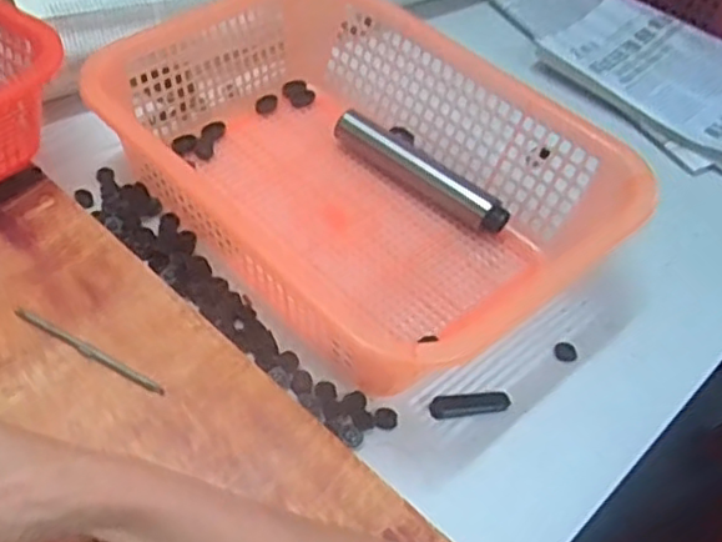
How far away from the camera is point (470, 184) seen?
598mm

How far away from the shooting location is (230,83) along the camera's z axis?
2.080 ft

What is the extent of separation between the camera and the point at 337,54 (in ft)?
2.16

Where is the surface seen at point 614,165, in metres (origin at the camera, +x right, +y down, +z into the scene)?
(0.158, -0.067, 0.542)

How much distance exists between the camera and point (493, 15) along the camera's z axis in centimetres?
79.0

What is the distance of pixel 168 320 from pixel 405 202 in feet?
0.69

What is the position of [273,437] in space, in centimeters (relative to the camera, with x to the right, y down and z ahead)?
(-5.2, 9.9, 45.1)

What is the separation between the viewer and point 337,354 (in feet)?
1.65

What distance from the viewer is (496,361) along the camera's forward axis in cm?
51.9

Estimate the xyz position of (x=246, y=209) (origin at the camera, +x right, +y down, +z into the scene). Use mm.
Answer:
(-87, -46, 577)

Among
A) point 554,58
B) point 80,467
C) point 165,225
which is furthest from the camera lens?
point 554,58

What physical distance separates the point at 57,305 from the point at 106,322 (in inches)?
1.40

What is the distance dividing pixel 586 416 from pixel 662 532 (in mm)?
552

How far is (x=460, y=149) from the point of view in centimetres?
61.4

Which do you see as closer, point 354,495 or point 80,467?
point 80,467

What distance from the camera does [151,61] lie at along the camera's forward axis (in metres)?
0.57

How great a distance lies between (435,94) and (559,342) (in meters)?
0.21

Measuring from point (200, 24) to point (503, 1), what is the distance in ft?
1.08

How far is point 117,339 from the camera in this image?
47.6 centimetres

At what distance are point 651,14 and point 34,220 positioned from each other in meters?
0.61

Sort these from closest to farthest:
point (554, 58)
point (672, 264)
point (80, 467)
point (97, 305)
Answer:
1. point (80, 467)
2. point (97, 305)
3. point (672, 264)
4. point (554, 58)

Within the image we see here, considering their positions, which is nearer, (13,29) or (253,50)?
(13,29)

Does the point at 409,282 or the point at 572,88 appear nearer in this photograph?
the point at 409,282
